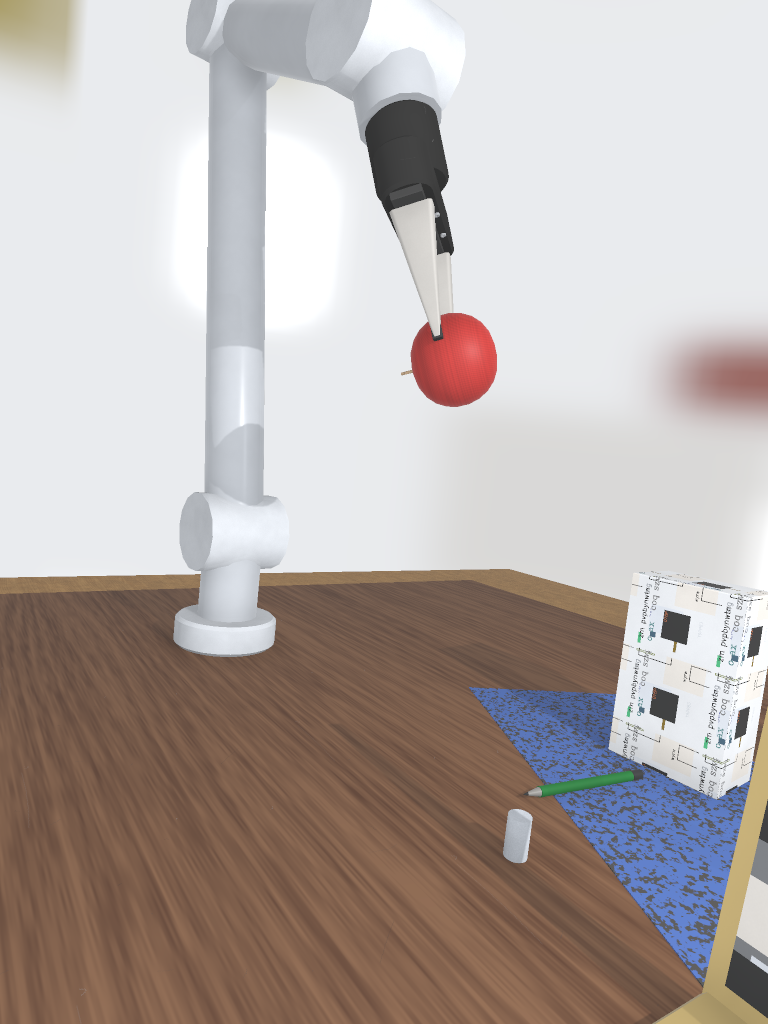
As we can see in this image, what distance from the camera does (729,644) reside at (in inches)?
20.25

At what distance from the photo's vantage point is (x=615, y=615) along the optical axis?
16.339 ft

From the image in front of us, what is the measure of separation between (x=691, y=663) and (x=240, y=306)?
608 mm

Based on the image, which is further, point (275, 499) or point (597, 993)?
point (275, 499)

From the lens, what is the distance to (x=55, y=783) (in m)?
0.44

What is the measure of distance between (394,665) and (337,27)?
2.069 ft

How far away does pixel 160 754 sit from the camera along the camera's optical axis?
1.633ft

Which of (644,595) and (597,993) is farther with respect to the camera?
(644,595)

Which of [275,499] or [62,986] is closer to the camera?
[62,986]

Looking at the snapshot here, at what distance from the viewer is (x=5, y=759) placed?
0.47m

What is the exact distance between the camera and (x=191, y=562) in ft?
2.48

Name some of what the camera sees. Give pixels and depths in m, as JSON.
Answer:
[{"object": "cap", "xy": [517, 836], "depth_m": 0.406}, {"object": "pen", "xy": [586, 783], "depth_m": 0.510}]

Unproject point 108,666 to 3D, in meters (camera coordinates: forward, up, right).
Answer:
(0.670, -0.162, -0.288)

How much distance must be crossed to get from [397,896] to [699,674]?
31.6cm

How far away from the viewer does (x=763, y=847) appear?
0.29 m

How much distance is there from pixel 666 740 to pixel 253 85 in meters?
0.85

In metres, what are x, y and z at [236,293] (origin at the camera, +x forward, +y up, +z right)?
(0.759, 0.259, -0.175)

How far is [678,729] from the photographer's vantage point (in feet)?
1.78
